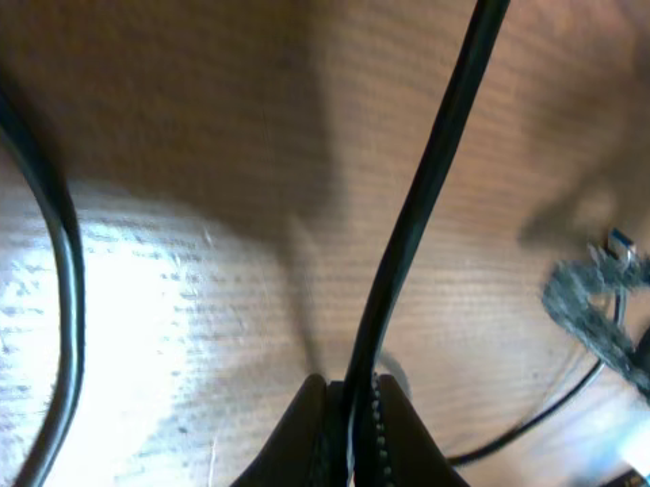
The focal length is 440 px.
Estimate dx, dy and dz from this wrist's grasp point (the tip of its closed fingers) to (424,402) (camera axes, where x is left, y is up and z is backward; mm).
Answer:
(-38, -35, -93)

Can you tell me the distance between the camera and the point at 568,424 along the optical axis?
1.004 ft

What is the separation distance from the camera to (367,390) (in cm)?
8.6

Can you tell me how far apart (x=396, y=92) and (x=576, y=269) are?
0.293ft

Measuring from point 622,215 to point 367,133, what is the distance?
0.14m

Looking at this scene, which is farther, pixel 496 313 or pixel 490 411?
pixel 490 411

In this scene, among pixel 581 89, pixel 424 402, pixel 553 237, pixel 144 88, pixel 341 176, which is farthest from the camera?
pixel 424 402

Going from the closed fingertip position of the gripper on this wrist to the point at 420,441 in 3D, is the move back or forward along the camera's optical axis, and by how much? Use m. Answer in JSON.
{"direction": "back", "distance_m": 0.031}

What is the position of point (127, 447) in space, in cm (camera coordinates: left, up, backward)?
(5.4, -5.6, -12.3)

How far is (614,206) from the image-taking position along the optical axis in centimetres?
17.7

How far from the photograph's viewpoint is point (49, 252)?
8.8cm

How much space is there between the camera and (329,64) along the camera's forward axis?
93mm

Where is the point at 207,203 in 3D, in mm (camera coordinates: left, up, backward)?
(25, 9, -97)

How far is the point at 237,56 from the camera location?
8.4 centimetres

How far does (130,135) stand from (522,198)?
4.75 inches

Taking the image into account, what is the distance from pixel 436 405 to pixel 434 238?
9.6 centimetres

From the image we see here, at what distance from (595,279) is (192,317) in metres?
0.13

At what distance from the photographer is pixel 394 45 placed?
0.318ft

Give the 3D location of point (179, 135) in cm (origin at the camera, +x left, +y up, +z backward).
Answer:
(2.8, 2.1, -8.7)

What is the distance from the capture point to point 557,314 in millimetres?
145

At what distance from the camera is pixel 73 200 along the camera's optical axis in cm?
8.5

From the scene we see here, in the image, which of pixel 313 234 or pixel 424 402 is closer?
pixel 313 234

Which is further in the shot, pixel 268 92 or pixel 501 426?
pixel 501 426

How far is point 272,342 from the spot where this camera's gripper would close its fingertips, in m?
0.04

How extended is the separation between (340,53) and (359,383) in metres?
0.07

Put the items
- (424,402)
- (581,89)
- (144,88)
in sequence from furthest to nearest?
(424,402), (581,89), (144,88)

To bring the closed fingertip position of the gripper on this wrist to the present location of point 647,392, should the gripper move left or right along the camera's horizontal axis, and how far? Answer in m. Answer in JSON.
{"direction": "right", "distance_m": 0.071}
